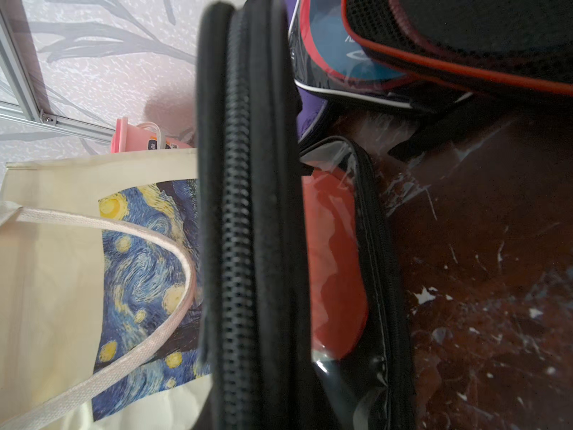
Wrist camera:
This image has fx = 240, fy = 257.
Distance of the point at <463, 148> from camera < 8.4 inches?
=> yes
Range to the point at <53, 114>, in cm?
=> Maybe 61.7 centimetres.
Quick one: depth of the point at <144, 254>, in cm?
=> About 25.2 centimetres from the camera.
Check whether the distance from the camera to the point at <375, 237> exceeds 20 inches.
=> no
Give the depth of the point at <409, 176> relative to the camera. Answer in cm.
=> Depth: 19.3 centimetres.
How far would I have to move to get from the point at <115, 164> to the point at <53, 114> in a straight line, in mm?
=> 576 millimetres
